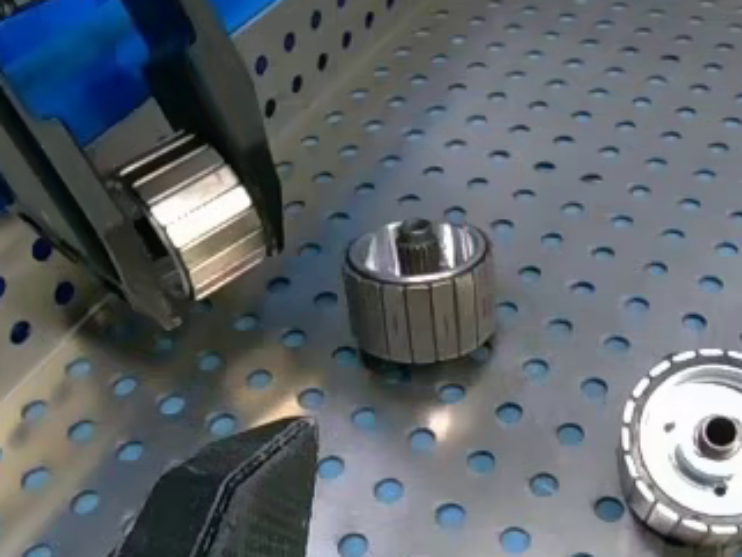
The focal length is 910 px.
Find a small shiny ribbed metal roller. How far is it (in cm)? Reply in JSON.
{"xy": [421, 278], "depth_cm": 20.8}
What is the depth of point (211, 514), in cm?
7.3
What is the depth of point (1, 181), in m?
0.186
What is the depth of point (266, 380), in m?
0.229
